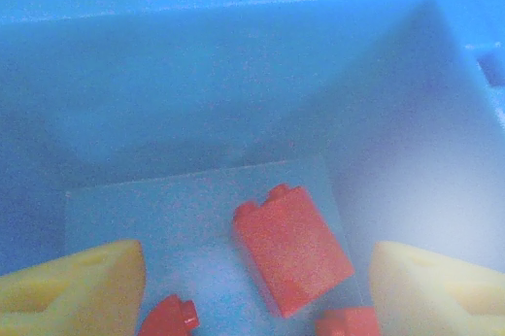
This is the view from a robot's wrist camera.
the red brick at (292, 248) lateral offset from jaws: 1.4 centimetres to the right.
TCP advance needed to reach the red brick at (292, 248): 3.9 centimetres.
